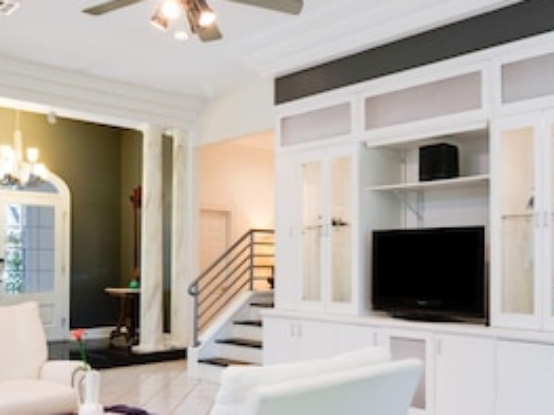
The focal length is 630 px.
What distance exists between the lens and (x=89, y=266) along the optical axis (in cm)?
1038

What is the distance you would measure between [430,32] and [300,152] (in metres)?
1.60

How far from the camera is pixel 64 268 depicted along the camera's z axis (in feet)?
33.2

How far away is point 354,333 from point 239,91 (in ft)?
12.3

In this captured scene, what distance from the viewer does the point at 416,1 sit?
4902 millimetres

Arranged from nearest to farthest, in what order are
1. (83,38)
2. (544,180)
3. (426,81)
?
1. (544,180)
2. (426,81)
3. (83,38)

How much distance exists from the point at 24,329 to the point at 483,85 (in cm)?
375

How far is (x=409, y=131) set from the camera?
512 centimetres

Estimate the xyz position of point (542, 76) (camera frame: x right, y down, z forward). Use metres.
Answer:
(1.80, -0.87, 4.35)

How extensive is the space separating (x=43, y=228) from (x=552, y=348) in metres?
8.19

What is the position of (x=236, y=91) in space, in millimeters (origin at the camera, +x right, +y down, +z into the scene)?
(-476, -1367, 7880)

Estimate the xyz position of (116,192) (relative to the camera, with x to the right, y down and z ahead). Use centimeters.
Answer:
(-268, -20, 1079)

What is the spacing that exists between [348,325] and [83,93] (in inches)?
164

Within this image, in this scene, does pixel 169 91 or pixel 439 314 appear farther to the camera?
pixel 169 91

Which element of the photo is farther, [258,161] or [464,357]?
[258,161]

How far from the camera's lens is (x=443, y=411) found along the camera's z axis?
14.9 ft

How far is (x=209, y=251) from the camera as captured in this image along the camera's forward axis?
9457 millimetres

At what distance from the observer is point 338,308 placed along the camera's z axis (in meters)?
5.50

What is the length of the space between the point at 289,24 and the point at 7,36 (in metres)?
2.69

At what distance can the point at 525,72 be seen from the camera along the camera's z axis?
445cm

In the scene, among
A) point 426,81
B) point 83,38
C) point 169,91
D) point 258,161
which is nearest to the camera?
point 426,81

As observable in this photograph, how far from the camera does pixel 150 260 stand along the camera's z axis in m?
8.23

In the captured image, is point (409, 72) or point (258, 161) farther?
point (258, 161)
